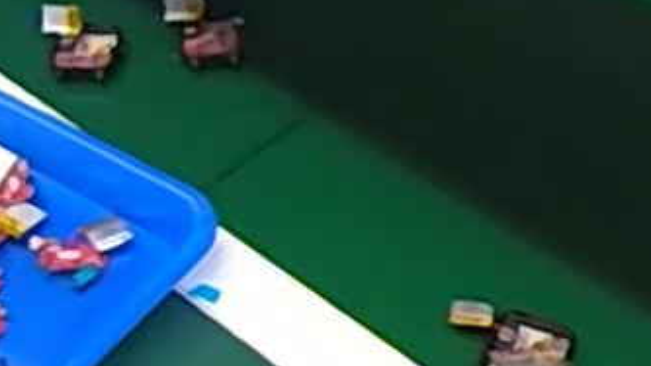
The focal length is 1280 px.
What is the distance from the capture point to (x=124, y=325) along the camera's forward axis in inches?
21.64

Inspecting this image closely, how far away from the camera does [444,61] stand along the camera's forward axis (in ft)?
4.64

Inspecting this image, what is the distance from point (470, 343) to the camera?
57.2cm

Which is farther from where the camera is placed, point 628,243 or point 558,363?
point 628,243

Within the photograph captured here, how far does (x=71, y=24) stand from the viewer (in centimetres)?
72.3

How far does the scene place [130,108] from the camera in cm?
69.4

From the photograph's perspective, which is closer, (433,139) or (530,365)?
(530,365)

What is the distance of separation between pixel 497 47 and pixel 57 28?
0.75 metres

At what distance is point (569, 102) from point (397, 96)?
0.20 metres

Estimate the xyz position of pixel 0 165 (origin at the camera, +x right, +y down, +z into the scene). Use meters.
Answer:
(-0.160, -0.009, 0.632)

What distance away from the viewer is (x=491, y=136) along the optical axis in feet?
4.52

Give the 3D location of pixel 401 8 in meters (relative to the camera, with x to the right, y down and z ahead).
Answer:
(0.086, -0.197, 1.443)

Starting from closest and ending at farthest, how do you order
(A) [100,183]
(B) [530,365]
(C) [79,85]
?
1. (B) [530,365]
2. (A) [100,183]
3. (C) [79,85]

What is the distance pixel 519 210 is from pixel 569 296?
2.531 ft

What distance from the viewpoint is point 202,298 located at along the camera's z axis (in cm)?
59.1

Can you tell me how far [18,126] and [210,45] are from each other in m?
0.11

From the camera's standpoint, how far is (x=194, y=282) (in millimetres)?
591

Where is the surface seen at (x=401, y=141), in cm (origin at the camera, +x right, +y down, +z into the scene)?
(8.5, -4.6, 142.6)

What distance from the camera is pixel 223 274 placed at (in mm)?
595

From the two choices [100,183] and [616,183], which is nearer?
[100,183]

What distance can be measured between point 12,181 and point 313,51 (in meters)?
0.88

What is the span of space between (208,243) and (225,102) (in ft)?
0.39

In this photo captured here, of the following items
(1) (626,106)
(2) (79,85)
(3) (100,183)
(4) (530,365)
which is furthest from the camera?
(1) (626,106)
